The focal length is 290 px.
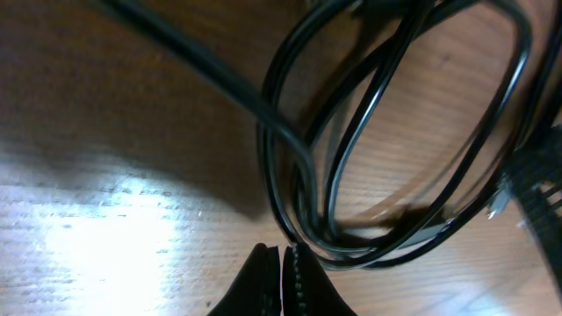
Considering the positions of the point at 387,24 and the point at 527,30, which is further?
the point at 527,30

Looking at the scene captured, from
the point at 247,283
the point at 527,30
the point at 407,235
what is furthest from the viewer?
the point at 407,235

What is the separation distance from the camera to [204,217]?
95 millimetres

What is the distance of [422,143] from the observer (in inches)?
4.76

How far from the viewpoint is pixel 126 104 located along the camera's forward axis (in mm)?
68

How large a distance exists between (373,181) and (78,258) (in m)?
0.108

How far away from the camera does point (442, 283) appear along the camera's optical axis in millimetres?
229

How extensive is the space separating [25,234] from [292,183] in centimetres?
7.7

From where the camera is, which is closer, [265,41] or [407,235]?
[265,41]

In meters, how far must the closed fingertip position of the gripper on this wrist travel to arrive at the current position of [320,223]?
0.028

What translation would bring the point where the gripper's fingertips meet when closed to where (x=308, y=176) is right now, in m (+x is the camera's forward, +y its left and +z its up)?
(0.003, -0.009, 0.027)

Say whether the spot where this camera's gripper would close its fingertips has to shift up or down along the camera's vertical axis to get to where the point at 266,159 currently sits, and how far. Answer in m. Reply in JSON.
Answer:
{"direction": "up", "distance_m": 0.033}

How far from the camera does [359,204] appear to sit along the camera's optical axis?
0.413 ft

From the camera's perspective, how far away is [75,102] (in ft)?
0.209

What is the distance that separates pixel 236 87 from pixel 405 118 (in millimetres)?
68

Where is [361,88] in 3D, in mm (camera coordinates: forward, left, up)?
(92, -25, 23)

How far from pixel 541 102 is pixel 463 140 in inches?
1.79

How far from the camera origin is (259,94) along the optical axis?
78mm

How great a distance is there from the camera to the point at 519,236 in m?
0.243

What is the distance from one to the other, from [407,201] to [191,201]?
103 mm

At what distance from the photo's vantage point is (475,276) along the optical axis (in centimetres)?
25.4

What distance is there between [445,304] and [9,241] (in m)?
0.313

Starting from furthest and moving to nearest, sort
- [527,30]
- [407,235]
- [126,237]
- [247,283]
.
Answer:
1. [407,235]
2. [527,30]
3. [126,237]
4. [247,283]

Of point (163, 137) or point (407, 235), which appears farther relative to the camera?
point (407, 235)

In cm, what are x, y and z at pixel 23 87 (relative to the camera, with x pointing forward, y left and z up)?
(5.9, 5.4, 1.5)

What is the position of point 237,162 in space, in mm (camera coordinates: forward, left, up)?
(89, 14, -1)

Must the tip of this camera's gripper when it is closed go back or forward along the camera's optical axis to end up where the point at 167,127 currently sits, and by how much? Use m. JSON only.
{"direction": "back", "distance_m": 0.020}
